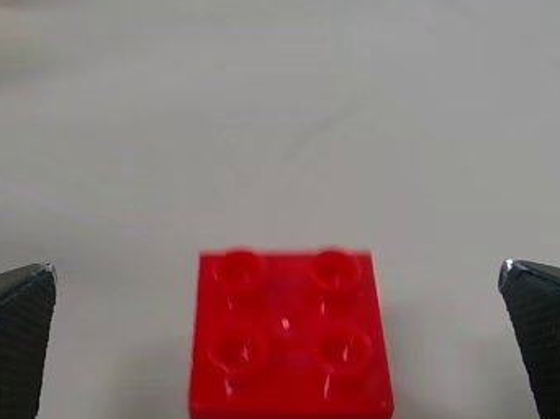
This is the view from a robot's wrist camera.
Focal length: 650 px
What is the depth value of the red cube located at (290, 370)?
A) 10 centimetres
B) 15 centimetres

A)

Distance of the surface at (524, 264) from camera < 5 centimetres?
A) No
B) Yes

A)

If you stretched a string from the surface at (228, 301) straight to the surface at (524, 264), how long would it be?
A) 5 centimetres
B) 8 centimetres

A)

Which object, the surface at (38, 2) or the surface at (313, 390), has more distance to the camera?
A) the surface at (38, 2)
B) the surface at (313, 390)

A)

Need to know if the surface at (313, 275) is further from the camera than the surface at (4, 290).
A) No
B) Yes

B)

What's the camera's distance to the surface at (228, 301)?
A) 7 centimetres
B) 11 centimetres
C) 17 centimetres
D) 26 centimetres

B)

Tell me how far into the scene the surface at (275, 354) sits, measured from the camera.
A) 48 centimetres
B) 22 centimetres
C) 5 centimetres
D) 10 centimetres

D)

